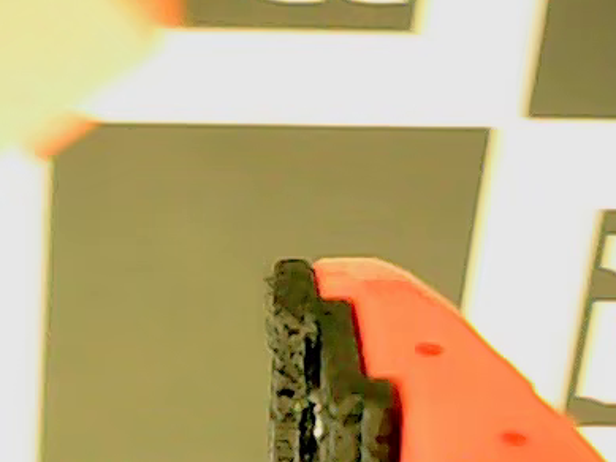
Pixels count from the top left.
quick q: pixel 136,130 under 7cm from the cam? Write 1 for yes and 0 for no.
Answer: 0
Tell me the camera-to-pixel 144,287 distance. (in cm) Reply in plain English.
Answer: From the viewpoint of this photo, pixel 144,287 is 17.5cm away.
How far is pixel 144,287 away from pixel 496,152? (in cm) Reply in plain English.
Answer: The distance separating pixel 144,287 and pixel 496,152 is roughly 6.3cm.
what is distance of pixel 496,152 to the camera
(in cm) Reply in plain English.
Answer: Pixel 496,152 has a depth from the camera of 17.2cm.
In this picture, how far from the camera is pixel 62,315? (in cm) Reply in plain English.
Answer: In this image, the depth of pixel 62,315 is roughly 17.6cm.
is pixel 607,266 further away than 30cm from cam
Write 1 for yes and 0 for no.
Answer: 0
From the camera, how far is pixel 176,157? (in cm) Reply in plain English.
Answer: In this image, the depth of pixel 176,157 is roughly 16.7cm.
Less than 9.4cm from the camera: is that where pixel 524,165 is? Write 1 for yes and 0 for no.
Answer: 0
